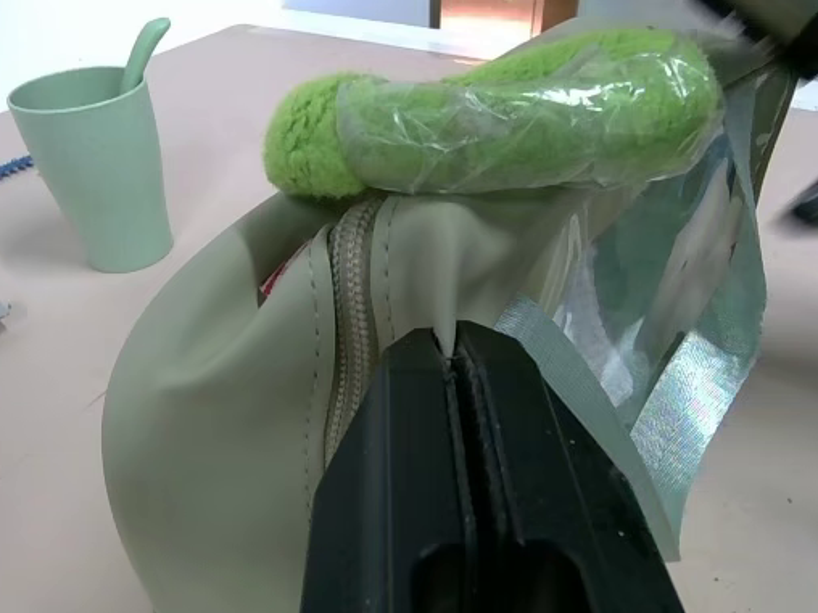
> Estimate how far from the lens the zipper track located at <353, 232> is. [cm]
about 10.5 centimeters
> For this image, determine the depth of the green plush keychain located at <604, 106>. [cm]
about 10.1 centimeters
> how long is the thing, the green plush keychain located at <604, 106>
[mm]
about 76 millimeters
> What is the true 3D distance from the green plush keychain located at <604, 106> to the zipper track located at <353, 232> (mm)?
about 45 millimeters
